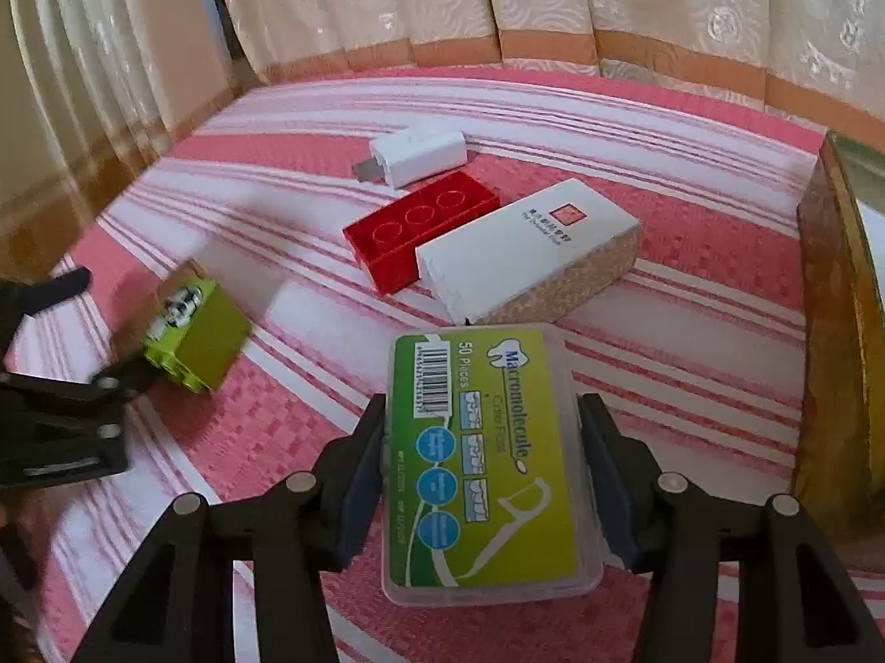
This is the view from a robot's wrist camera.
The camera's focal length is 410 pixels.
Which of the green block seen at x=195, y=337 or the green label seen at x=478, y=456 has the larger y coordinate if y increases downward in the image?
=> the green label
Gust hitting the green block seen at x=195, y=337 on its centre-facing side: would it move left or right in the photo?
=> left
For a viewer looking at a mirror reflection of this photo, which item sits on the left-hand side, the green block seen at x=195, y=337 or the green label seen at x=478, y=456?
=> the green label
